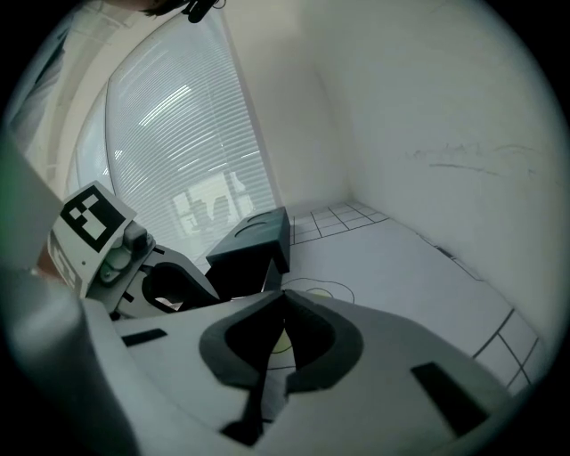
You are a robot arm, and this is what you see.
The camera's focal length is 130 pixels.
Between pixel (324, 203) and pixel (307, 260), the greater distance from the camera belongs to pixel (324, 203).
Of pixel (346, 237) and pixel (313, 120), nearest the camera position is pixel (346, 237).
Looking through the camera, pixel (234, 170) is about 486 millimetres away.
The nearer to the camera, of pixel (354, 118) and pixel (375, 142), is pixel (375, 142).
